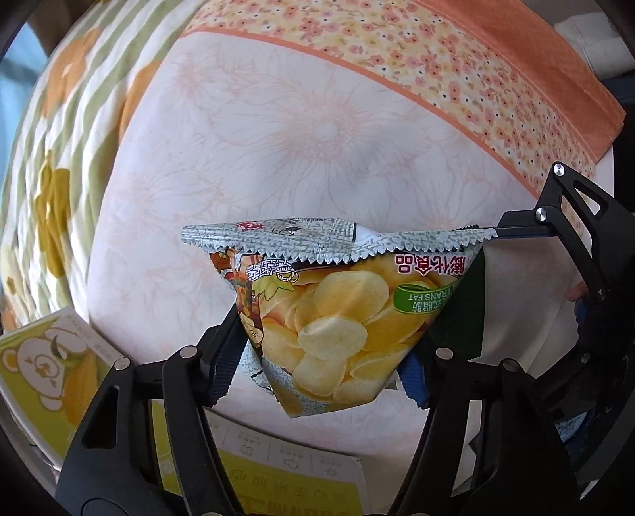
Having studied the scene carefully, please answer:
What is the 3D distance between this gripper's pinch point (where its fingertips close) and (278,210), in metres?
0.079

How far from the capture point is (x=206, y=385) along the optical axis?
6.5 cm

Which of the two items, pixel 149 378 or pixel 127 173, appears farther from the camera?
pixel 127 173

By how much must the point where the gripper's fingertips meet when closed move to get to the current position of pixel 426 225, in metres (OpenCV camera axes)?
(0.085, -0.050, 0.046)

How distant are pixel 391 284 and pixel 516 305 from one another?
0.221 m

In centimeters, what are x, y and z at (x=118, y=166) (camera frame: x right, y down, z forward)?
(-19.2, -7.6, 16.8)

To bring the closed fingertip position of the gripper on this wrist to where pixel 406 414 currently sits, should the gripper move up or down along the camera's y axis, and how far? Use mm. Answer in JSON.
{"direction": "down", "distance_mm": 140}

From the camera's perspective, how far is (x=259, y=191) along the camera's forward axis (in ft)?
0.565

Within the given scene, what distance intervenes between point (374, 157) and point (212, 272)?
0.151 metres

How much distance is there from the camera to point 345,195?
0.570 ft

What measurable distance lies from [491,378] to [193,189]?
214 millimetres

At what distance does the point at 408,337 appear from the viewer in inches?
2.98

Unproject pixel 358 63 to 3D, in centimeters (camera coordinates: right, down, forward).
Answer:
(3.4, -15.4, 16.2)

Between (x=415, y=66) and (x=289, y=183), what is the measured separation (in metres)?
0.159

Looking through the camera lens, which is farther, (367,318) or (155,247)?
(155,247)

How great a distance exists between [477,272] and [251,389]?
8.78 inches

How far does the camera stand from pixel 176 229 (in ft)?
0.568

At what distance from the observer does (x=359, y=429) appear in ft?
0.637

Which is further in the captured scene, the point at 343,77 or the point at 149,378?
the point at 343,77

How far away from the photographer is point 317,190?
17.3cm

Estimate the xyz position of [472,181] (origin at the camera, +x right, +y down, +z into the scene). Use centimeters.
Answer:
(13.3, -5.5, 17.4)

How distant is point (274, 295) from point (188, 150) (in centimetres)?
15.8

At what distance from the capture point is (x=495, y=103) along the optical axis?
0.165 meters

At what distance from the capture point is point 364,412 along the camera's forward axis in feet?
0.630

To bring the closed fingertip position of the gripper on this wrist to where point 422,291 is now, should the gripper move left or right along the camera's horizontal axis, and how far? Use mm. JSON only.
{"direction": "right", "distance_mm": 34}
